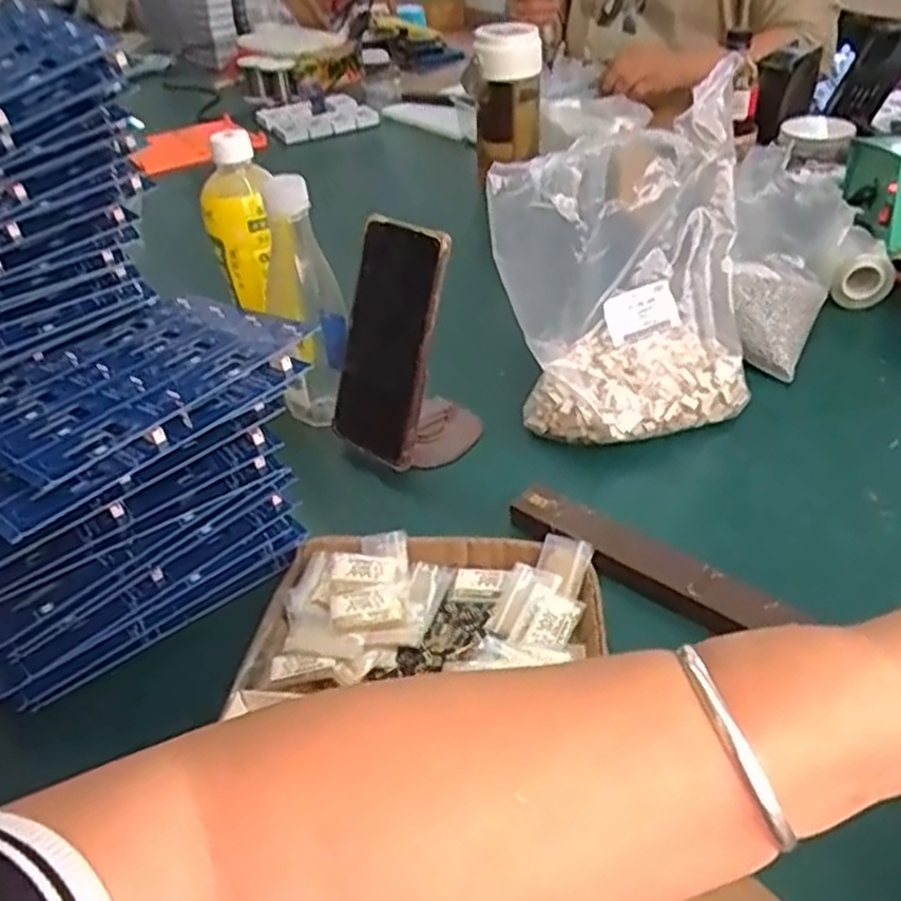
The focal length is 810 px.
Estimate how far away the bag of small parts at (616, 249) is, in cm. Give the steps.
Edges: (721, 60), (721, 422)
Real size ≈ 26.1 cm
Apparent size = 422 − 60 = 362 px
Distance from the camera = focal length × real size ÷ apparent size = 810 × 26.1 ÷ 362 = 58.4 cm
